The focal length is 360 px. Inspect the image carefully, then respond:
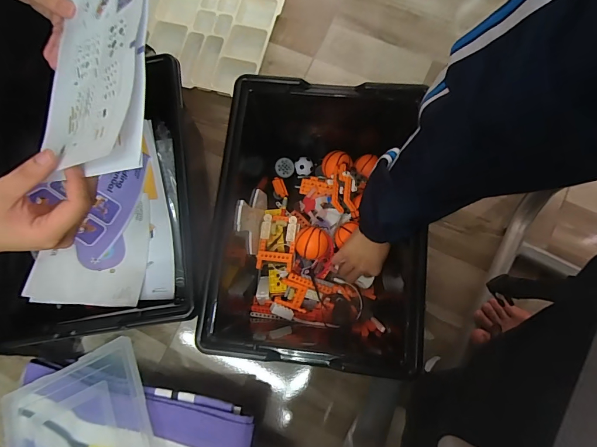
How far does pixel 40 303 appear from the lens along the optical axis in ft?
1.799

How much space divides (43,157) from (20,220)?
6.0 cm

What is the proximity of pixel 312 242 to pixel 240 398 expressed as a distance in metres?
0.330

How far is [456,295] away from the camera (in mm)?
675

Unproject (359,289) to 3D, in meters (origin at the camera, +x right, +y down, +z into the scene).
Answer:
(0.112, 0.121, 0.654)

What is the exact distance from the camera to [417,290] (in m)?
0.477

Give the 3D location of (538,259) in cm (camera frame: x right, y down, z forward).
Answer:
(44.3, 6.6, 65.8)

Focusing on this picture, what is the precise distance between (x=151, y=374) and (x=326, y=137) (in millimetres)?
586

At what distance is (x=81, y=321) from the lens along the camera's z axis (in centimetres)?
51.0

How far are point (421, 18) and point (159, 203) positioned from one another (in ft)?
2.370

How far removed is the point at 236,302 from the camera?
2.277ft

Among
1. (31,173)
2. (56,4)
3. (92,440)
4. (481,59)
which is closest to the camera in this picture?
(481,59)

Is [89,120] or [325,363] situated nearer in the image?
[89,120]

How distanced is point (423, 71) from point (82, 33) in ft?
2.167

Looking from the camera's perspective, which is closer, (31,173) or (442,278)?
(31,173)

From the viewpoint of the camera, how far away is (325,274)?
664mm

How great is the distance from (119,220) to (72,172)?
1.069ft

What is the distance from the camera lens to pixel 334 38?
2.688 ft

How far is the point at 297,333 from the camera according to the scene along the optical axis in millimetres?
632

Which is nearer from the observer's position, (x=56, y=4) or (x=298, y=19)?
(x=56, y=4)

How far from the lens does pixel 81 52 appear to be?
0.356 m

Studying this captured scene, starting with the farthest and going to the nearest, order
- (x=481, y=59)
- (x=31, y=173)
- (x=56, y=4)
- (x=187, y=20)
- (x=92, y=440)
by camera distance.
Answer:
(x=187, y=20)
(x=92, y=440)
(x=56, y=4)
(x=31, y=173)
(x=481, y=59)

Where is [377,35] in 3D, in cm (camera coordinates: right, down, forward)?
(18.3, -43.4, 82.5)
